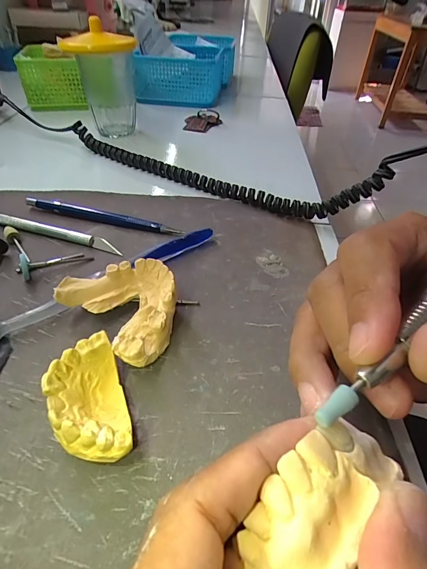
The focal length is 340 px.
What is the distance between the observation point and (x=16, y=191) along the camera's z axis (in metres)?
0.31

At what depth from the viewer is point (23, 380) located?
173 mm

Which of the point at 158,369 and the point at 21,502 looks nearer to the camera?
the point at 21,502

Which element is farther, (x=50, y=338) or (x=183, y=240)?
(x=183, y=240)

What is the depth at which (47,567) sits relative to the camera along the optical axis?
11.9 cm

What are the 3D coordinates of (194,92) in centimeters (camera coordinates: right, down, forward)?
(-2.9, -29.1, 51.8)

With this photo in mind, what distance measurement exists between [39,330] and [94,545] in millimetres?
115

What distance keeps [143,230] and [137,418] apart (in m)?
0.16

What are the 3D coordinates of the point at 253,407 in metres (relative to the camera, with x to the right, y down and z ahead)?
(0.020, 0.060, 0.167)

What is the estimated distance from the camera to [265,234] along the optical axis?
277mm

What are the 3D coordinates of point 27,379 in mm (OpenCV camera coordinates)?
(-95, 48, 174)

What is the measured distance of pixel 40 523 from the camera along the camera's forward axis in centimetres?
12.9

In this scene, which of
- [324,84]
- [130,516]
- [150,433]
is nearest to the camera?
[130,516]

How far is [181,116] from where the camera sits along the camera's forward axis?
54.3cm

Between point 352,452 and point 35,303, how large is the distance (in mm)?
194

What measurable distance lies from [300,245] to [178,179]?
14.6cm

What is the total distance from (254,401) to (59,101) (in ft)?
1.70

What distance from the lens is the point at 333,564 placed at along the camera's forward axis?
79 mm

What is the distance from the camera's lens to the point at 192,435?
0.511ft

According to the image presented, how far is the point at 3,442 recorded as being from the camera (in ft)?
0.49

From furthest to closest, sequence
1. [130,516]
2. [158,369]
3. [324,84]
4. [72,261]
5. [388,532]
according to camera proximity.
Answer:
1. [324,84]
2. [72,261]
3. [158,369]
4. [130,516]
5. [388,532]

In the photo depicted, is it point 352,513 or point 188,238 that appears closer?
point 352,513

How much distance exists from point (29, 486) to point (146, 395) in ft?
0.19
